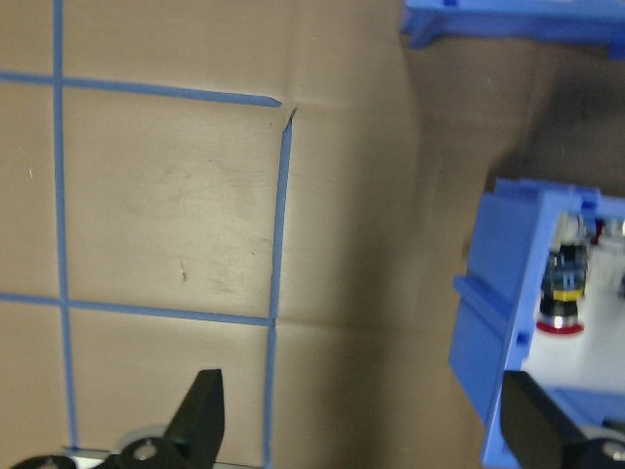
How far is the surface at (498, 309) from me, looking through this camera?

about 363 mm

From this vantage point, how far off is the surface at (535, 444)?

about 115 mm

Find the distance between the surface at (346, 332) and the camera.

about 502 mm

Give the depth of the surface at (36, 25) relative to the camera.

about 449 mm

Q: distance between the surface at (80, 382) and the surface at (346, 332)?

about 318 mm

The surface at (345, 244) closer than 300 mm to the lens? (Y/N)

N

